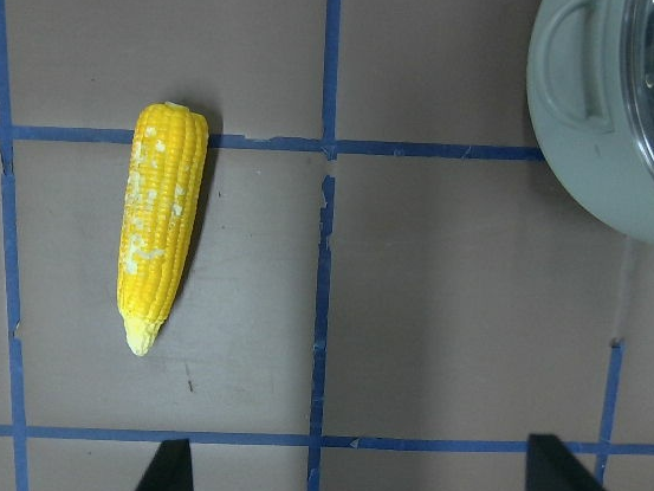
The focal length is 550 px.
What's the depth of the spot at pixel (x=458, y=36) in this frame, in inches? about 15.7 in
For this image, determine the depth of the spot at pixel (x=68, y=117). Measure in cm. about 39.7 cm
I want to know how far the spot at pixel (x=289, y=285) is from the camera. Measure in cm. about 42.5 cm
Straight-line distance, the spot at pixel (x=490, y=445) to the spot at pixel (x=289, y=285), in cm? about 21.4 cm
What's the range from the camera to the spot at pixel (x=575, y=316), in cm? about 43.9 cm
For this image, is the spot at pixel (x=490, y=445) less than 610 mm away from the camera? yes
